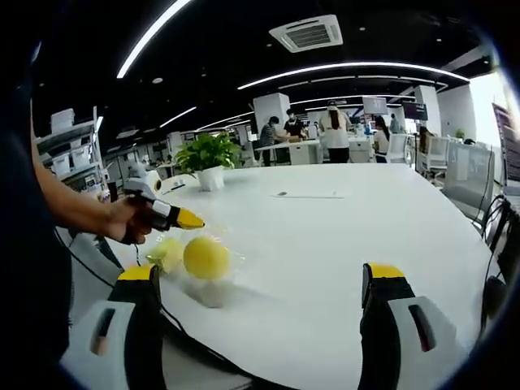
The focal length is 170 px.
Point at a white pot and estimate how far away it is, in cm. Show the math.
Position in the image: (210, 178)
Edges: (200, 182), (223, 176)
Span in the image = sqrt((223 - 200)^2 + (182 - 176)^2) = 24 px
True span ≈ 13.6 cm
Depth = focal length * true span / span in the image = 170 * 13.6 / 24 = 96.3 cm
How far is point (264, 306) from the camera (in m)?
0.224
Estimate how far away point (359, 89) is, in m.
4.539
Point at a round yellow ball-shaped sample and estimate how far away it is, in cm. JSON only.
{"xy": [206, 259], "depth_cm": 25.9}
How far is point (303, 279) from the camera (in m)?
0.264
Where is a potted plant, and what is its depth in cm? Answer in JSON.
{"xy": [205, 158], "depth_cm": 85.0}
